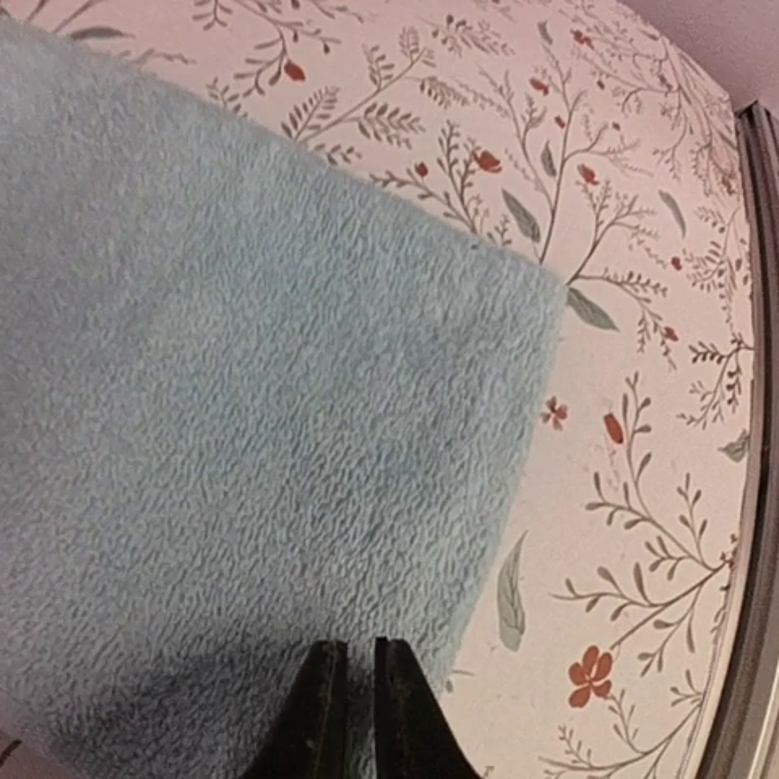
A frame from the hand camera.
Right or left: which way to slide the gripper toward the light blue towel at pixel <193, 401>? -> left
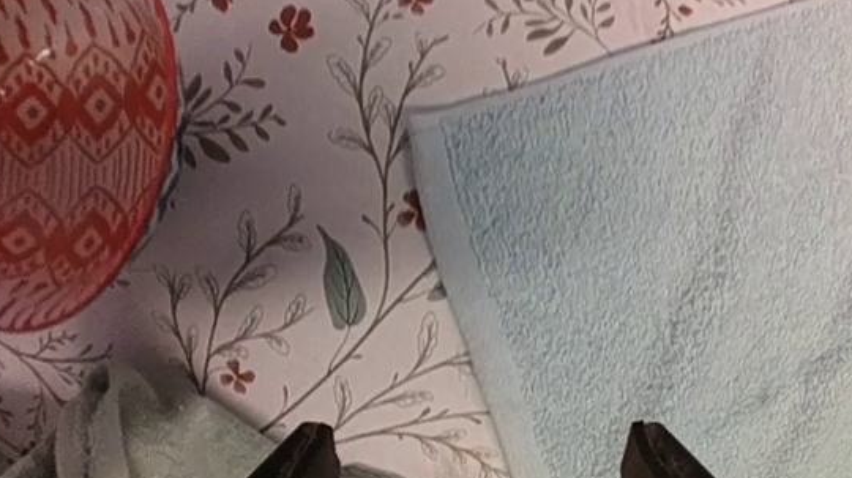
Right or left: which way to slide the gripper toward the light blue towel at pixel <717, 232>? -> right
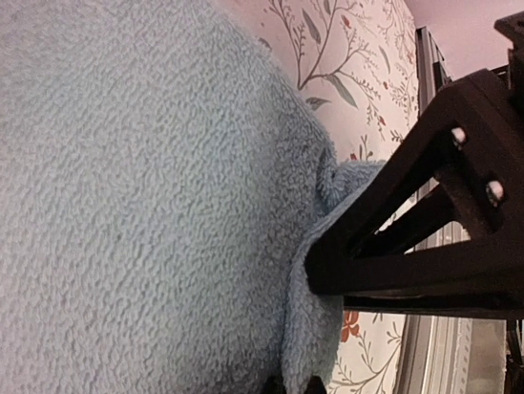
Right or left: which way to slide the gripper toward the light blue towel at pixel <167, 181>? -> left
